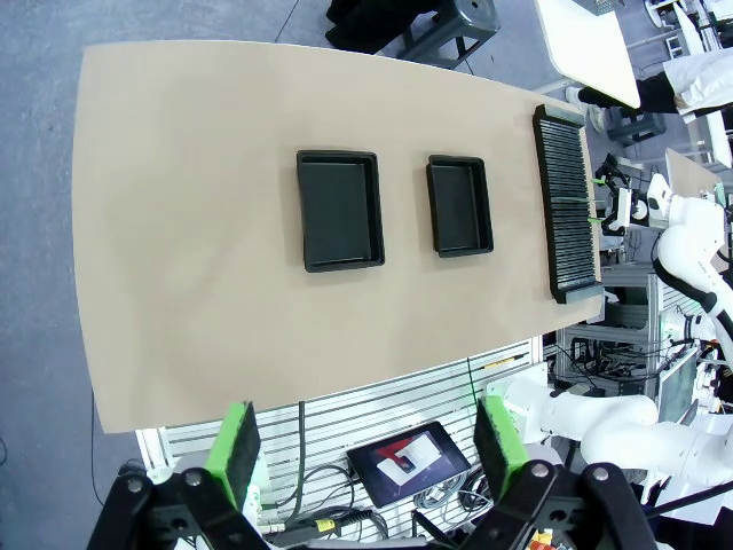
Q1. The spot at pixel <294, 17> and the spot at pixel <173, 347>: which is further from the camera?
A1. the spot at pixel <294, 17>

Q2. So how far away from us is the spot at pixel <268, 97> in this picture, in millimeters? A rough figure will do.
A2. ~607 millimeters

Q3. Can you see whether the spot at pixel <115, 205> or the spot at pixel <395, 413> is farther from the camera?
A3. the spot at pixel <395, 413>

